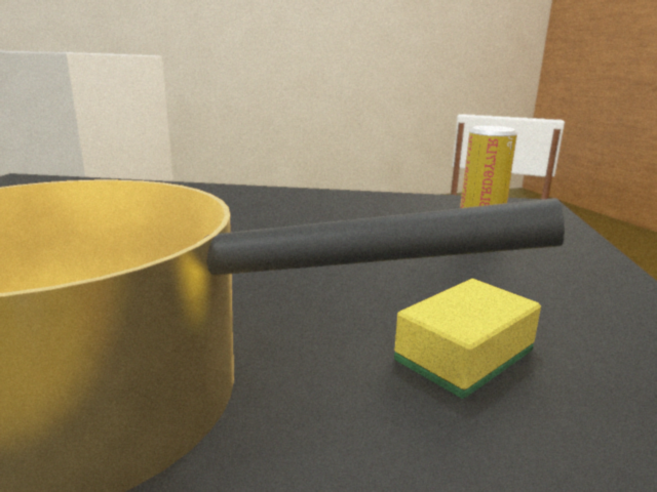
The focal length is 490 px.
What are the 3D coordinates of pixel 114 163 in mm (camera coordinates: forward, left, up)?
(1606, 698, 270)

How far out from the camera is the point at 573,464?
265mm

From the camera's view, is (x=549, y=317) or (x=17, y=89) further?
(x=17, y=89)

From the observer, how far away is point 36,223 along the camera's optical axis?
35.8 cm

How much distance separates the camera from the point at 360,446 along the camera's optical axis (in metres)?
0.275

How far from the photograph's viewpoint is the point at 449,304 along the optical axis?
35.3 cm

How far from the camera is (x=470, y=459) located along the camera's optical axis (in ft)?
0.876

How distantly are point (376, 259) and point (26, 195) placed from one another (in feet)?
0.873

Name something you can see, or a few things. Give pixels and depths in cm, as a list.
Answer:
- sponge [466, 335]: 31.3 cm
- can [488, 166]: 55.3 cm

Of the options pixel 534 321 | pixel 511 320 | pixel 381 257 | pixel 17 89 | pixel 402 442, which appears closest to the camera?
pixel 381 257

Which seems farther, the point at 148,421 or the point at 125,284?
the point at 148,421

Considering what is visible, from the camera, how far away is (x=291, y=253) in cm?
24.1

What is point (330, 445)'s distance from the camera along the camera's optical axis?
0.902 ft

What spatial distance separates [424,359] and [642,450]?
0.427 ft

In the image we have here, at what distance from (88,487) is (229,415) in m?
0.085

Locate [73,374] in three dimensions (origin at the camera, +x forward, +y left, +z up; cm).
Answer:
(20.9, 10.8, -5.5)

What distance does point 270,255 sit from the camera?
24.3 cm

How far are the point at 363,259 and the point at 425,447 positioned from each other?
11.8 centimetres
